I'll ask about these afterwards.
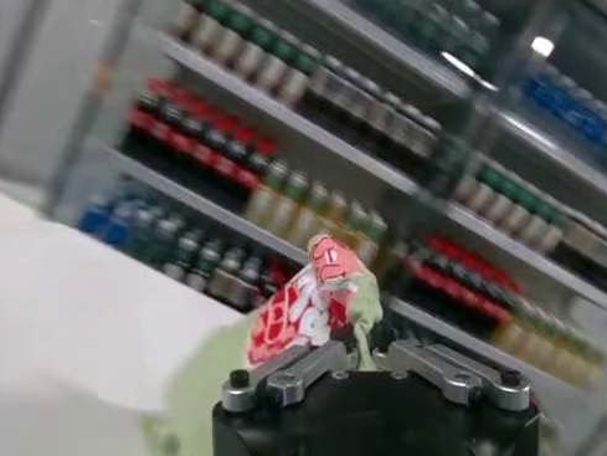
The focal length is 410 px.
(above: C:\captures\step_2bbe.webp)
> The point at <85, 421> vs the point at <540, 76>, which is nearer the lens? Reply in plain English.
Looks like the point at <85, 421>.
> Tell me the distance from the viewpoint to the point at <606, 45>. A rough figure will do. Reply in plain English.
Roughly 1.2 m.
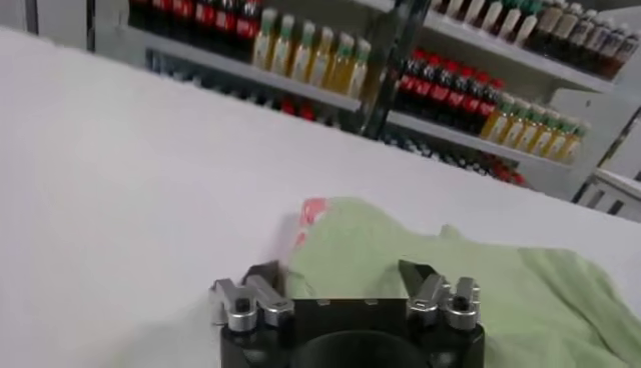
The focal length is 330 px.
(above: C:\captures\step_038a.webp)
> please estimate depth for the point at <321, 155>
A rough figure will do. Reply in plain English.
Roughly 0.5 m from the viewpoint.
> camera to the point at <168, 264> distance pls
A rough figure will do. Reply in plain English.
I'd say 0.2 m.
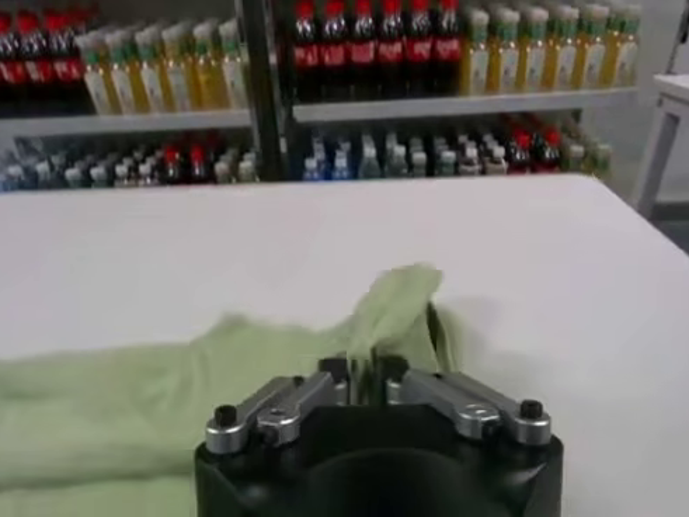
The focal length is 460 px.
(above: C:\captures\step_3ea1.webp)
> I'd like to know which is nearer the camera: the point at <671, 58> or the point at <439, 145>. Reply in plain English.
The point at <671, 58>, I think.
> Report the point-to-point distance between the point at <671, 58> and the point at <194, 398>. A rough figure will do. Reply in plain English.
My estimate is 1.3 m.
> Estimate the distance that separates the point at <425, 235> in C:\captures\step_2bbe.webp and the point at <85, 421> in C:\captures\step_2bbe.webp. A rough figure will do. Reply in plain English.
Looks like 1.0 m.
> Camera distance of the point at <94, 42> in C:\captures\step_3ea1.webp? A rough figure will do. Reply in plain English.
1.2 m.
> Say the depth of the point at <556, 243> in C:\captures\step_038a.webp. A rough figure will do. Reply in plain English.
It's roughly 0.5 m from the lens.
